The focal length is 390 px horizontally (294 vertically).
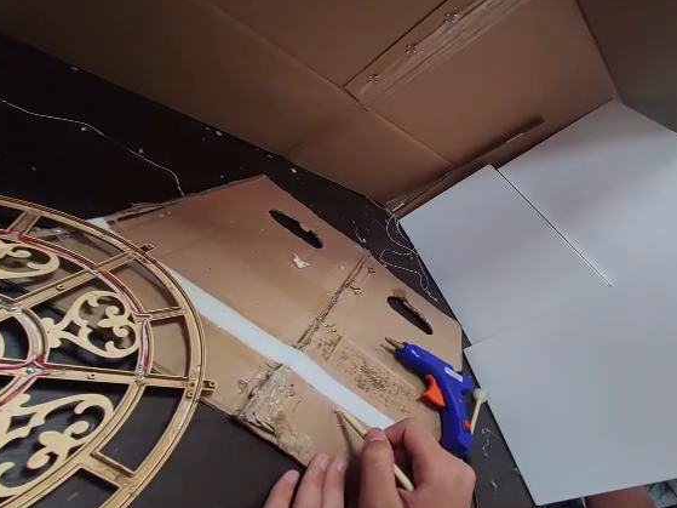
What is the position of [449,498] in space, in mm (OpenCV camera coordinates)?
(70, 202, 243)

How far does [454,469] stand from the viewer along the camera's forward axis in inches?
9.91

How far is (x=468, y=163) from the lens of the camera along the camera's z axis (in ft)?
2.110

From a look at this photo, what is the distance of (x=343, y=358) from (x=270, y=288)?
11.2 centimetres

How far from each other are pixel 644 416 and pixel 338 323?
339mm

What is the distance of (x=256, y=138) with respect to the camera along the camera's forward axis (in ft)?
1.939

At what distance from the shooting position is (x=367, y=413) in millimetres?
336

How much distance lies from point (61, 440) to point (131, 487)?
47 mm

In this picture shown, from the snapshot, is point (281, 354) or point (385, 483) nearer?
point (385, 483)

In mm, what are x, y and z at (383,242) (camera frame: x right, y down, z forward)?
(77, -27, 630)

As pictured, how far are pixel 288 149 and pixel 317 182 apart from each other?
83 mm

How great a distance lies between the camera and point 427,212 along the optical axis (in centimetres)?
72.9

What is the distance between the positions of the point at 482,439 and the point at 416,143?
1.765ft

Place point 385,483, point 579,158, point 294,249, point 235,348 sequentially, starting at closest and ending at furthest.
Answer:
point 385,483 → point 235,348 → point 294,249 → point 579,158

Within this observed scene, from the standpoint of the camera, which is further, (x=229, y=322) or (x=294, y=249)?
(x=294, y=249)

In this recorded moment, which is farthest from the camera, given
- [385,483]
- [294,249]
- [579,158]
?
[579,158]

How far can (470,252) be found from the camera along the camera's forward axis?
24.45 inches

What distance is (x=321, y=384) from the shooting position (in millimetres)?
329

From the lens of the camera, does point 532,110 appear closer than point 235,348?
No

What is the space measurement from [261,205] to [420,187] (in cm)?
35.0

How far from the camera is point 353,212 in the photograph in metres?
0.653

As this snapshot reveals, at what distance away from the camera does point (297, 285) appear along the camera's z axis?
405 millimetres

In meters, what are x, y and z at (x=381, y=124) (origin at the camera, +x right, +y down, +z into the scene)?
(0.063, -0.251, 0.549)
